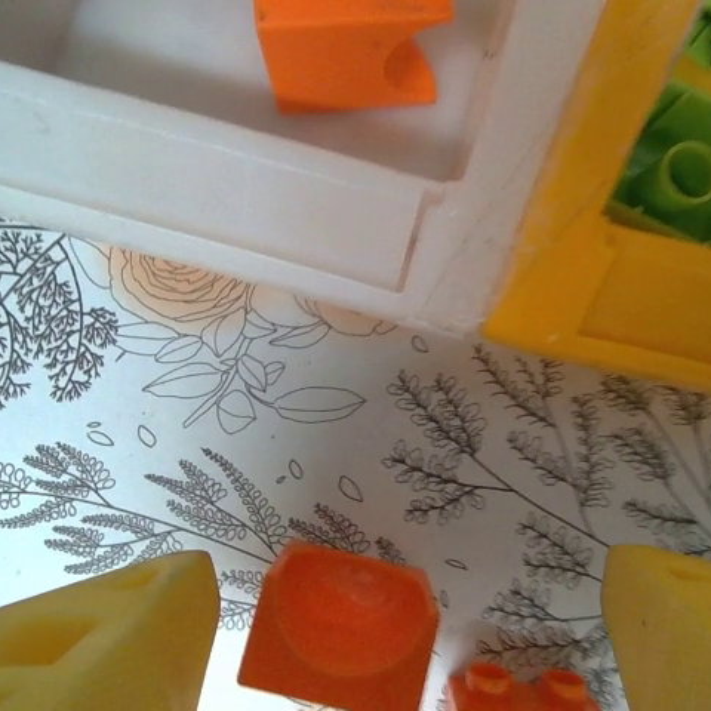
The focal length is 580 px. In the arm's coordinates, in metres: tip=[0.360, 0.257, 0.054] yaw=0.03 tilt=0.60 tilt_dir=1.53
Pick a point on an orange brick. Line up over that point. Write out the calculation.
Orange brick: pixel (339, 630)
Going straight down, the gripper lands at: (402, 540)
Error right in the image ≈ -0.012 m
Error up in the image ≈ -0.013 m
Image right, in the arm's axes = (cos(yaw), sin(yaw)) = (cos(0.03), sin(0.03)) = (1.000, 0.030)
Image up, in the arm's axes = (-sin(yaw), cos(yaw)) = (-0.030, 1.000)
Move = error right × image right + error up × image up = -0.012 × (1.000, 0.030) + (-0.013) × (-0.030, 1.000) = (-0.012, -0.013) m
New position = tip + move = (0.360, 0.257) + (-0.012, -0.013) = (0.348, 0.244) m
Distance to move = √((-0.012)² + (-0.013)²) = 0.018 m
Lined up before the move (within 0.02 m)? 0.018 < 0.02, so yes
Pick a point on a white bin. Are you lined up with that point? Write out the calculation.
White bin: pixel (222, 178)
Going straight down, the gripper lands at: (402, 540)
Error right in the image ≈ -0.030 m
Error up in the image ≈ 0.066 m
Image right, in the arm's axes = (cos(yaw), sin(yaw)) = (cos(0.03), sin(0.03)) = (1.000, 0.030)
Image up, in the arm's axes = (-sin(yaw), cos(yaw)) = (-0.030, 1.000)
Move = error right × image right + error up × image up = -0.030 × (1.000, 0.030) + 0.066 × (-0.030, 1.000) = (-0.032, 0.065) m
New position = tip + move = (0.360, 0.257) + (-0.032, 0.065) = (0.328, 0.322) m
Distance to move = √((-0.032)² + 0.065²) = 0.072 m
Lined up (within 0.02 m)? 0.072 ≥ 0.02, so no
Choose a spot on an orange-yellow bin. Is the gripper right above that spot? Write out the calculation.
Orange-yellow bin: pixel (696, 319)
Going straight down, the gripper lands at: (402, 540)
Error right in the image ≈ 0.050 m
Error up in the image ≈ 0.042 m
Image right, in the arm's axes = (cos(yaw), sin(yaw)) = (cos(0.03), sin(0.03)) = (1.000, 0.030)
Image up, in the arm's axes = (-sin(yaw), cos(yaw)) = (-0.030, 1.000)
Move = error right × image right + error up × image up = 0.050 × (1.000, 0.030) + 0.042 × (-0.030, 1.000) = (0.049, 0.044) m
New position = tip + move = (0.360, 0.257) + (0.049, 0.044) = (0.409, 0.301) m
Distance to move = √(0.049² + 0.044²) = 0.066 m
Lined up (within 0.02 m)? 0.066 ≥ 0.02, so no
